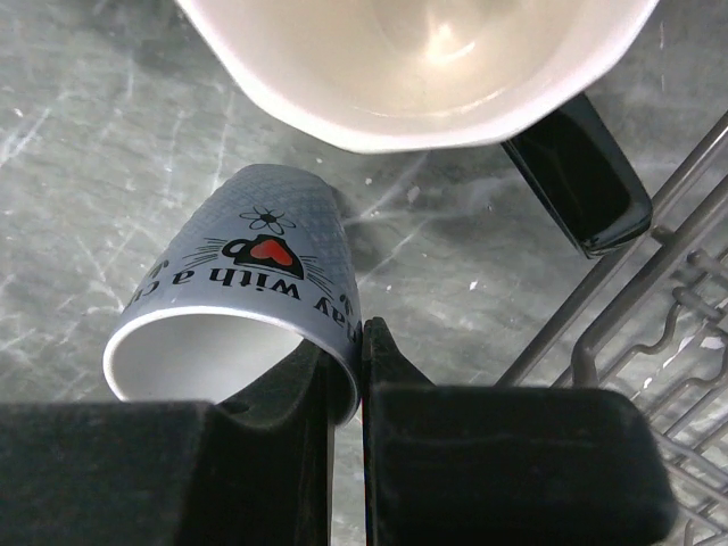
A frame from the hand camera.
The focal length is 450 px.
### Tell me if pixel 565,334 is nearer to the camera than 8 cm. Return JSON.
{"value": false}

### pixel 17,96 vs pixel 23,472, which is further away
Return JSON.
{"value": "pixel 17,96"}

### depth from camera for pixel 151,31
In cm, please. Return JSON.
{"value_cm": 18.5}

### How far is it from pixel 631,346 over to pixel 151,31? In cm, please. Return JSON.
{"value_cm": 24.8}

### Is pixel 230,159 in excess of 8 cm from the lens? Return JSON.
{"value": true}

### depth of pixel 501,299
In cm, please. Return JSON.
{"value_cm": 20.1}

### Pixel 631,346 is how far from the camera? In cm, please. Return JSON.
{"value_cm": 19.9}

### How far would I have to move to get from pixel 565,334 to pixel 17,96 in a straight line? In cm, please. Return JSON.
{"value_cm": 27.5}

